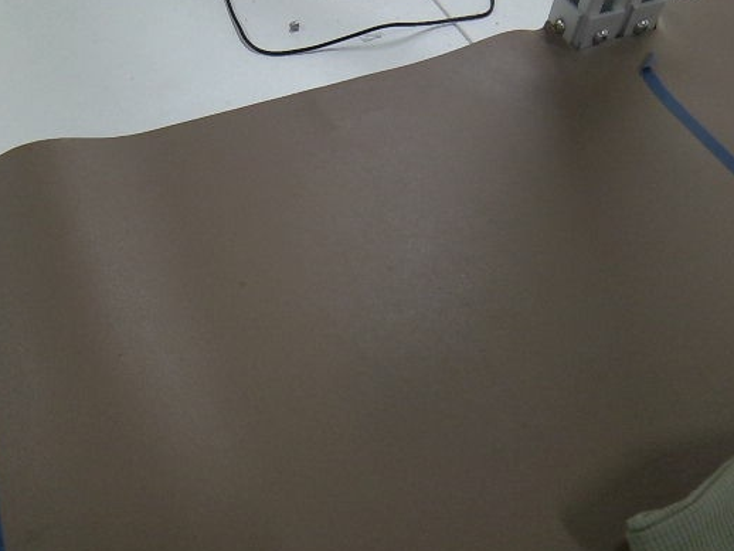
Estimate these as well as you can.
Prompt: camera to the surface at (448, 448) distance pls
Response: 26.5 centimeters.

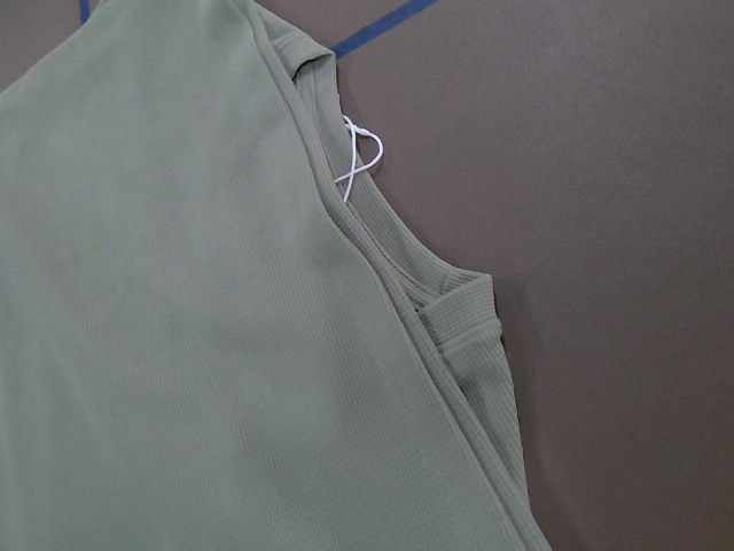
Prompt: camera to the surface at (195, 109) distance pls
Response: 33.1 centimeters.

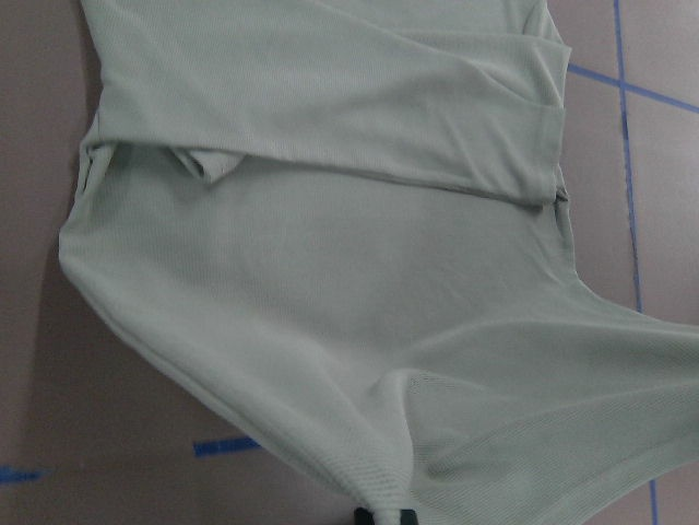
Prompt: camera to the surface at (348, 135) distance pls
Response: 47.2 centimeters.

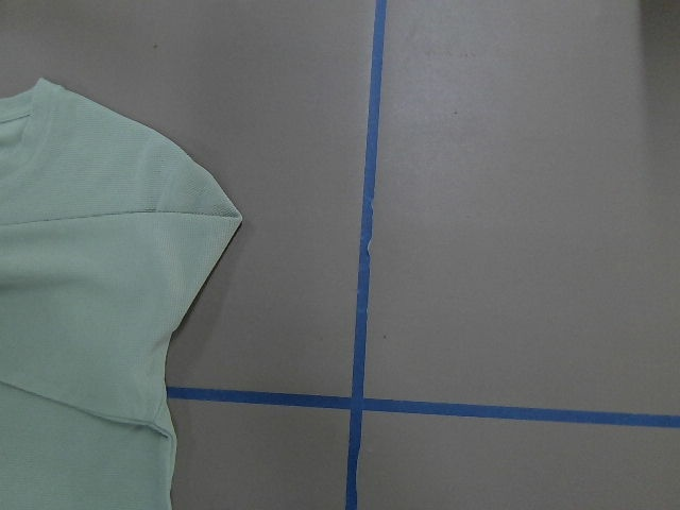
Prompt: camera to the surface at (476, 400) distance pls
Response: 41.1 centimeters.

